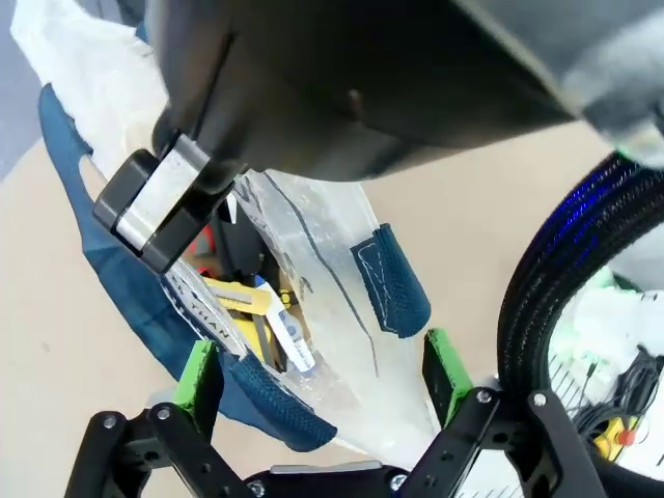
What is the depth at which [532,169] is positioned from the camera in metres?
0.463

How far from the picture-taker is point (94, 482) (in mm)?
65

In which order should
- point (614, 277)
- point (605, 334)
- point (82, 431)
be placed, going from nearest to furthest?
point (82, 431)
point (605, 334)
point (614, 277)

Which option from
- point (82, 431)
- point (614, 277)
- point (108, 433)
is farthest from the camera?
point (614, 277)

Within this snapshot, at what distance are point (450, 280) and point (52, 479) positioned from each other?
0.554 metres

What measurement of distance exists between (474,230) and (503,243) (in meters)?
0.047

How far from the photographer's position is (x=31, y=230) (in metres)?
0.331

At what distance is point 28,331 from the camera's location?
322mm

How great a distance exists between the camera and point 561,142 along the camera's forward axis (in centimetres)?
48.4

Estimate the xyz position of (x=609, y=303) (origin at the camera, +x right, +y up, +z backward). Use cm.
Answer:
(55.0, -9.7, -59.8)

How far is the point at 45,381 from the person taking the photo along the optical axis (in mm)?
321

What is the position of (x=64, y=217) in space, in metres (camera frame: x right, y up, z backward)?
(-0.294, 0.041, -0.341)

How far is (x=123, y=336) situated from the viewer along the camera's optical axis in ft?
1.138

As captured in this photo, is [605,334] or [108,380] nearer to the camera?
[108,380]

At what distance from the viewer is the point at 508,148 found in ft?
1.498

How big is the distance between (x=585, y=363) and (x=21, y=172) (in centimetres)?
98.5

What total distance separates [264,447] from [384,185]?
0.319 meters

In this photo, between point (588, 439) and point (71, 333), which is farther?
point (588, 439)

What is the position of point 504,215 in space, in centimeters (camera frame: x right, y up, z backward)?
(22.2, 5.0, -44.6)

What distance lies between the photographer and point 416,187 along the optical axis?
1.386 ft

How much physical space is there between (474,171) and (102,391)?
0.507 m

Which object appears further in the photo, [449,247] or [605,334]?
[605,334]

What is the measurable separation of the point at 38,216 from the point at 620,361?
97.2 cm
